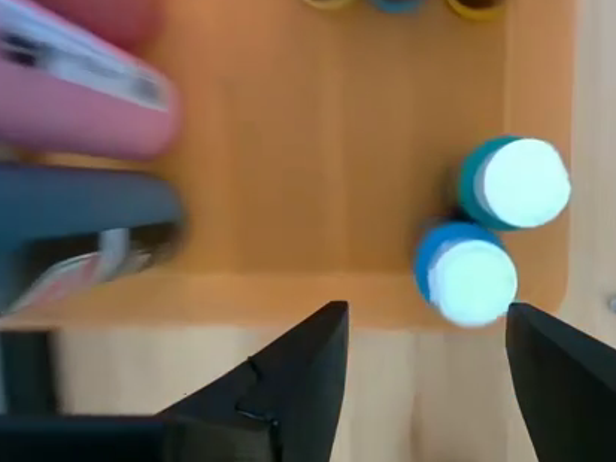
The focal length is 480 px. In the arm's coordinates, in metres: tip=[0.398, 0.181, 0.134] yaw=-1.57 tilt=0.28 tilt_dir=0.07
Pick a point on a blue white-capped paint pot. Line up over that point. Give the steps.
Blue white-capped paint pot: pixel (464, 270)
Spot straight below the gripper: (415, 283)
Offset right in the image ~ 0.014 m
Offset up in the image ~ 0.006 m
Image right, in the arm's axes = (cos(yaw), sin(yaw)) = (cos(-1.57), sin(-1.57)) = (0.001, -1.000)
Image up, in the arm's axes = (-sin(yaw), cos(yaw)) = (1.000, 0.001)
Move = offset right * image right + offset up * image up = 0.014 * (0.001, -1.000) + 0.006 * (1.000, 0.001) = (0.006, -0.014) m
Goal = tip + move = (0.398, 0.181) + (0.006, -0.014) = (0.404, 0.167) m
Distance to move = sqrt(0.006**2 + (-0.014)**2) = 0.015 m
Lined up before moving (within 0.02 m)? 0.015 < 0.02, so yes
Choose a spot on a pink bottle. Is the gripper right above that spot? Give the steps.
Pink bottle: pixel (14, 79)
Spot straight below the gripper: (415, 283)
Offset right in the image ~ -0.113 m
Offset up in the image ~ 0.062 m
Image right, in the arm's axes = (cos(yaw), sin(yaw)) = (cos(-1.57), sin(-1.57)) = (0.001, -1.000)
Image up, in the arm's axes = (-sin(yaw), cos(yaw)) = (1.000, 0.001)
Move = offset right * image right + offset up * image up = -0.113 * (0.001, -1.000) + 0.062 * (1.000, 0.001) = (0.062, 0.113) m
Goal = tip + move = (0.398, 0.181) + (0.062, 0.113) = (0.460, 0.294) m
Distance to move = sqrt(0.062**2 + 0.113**2) = 0.129 m
Lined up (within 0.02 m)? 0.129 >= 0.02, so no
